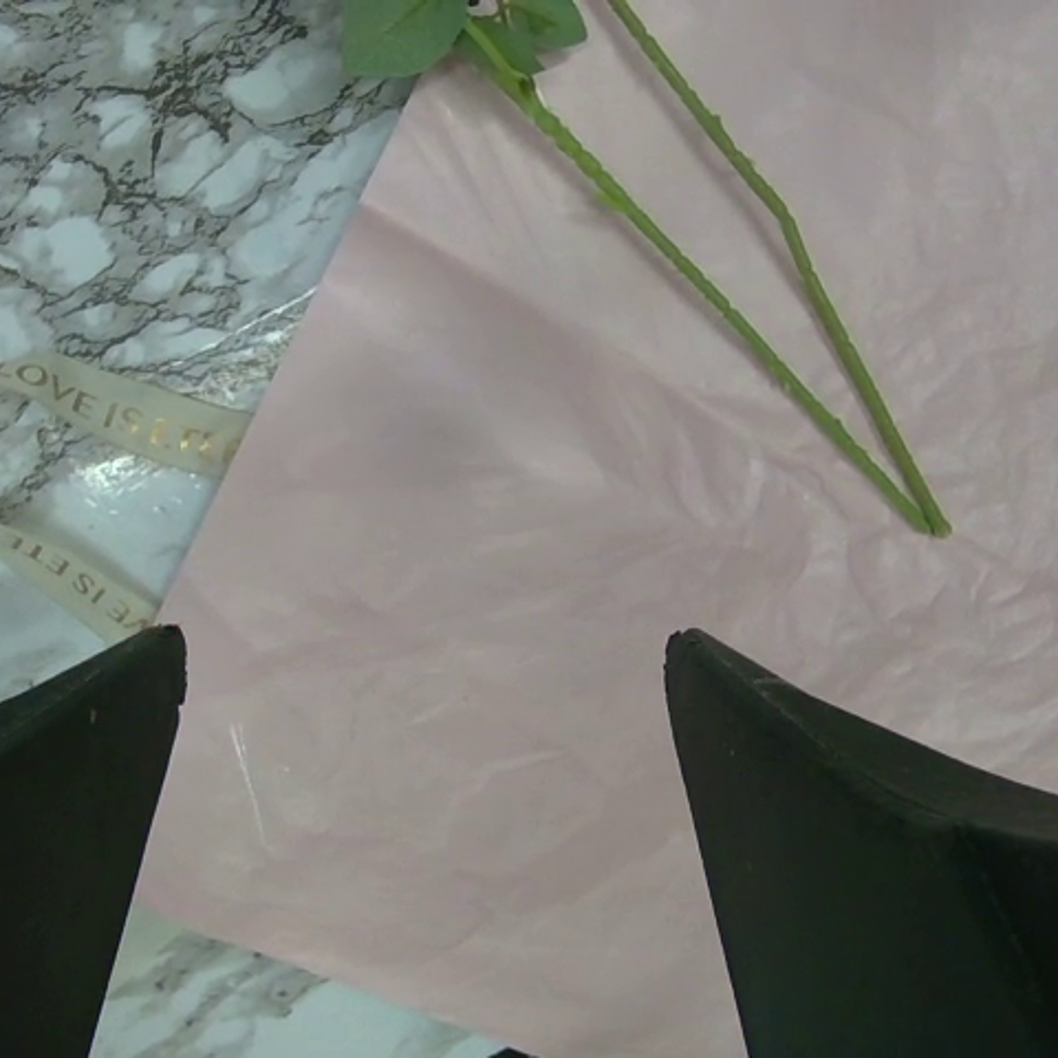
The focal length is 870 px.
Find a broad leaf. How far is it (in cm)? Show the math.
Position in the image: (395, 38)
Endpoints: (344, 38), (455, 38)
Size in pixels = 455 - 344 = 111 px
True size ≈ 3.3 cm
Distance = focal length × true size / size in pixels = 870 × 3.3 / 111 = 25.9 cm
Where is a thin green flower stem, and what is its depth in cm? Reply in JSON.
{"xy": [840, 340], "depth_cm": 31.9}
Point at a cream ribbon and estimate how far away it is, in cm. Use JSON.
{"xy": [179, 430], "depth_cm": 30.2}
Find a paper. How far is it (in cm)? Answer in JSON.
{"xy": [519, 468], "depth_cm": 31.4}
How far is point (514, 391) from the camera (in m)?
0.309
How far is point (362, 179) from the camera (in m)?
0.294
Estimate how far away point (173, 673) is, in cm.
14.6
